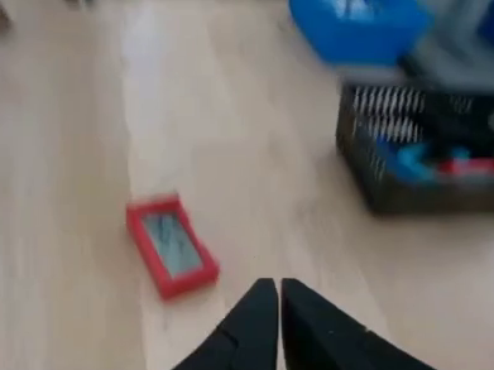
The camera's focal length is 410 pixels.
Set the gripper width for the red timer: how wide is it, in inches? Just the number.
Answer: 1.4
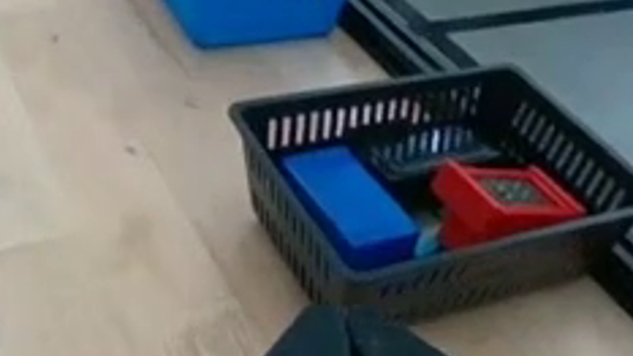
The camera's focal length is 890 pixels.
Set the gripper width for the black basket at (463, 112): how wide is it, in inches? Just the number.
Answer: 6.3
